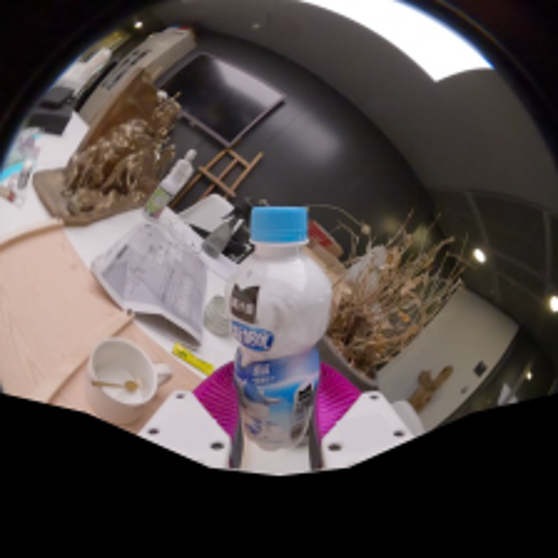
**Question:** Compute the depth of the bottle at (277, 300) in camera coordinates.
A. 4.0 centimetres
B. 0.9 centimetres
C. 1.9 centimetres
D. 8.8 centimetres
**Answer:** D

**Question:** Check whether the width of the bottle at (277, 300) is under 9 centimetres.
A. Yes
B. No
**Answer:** A

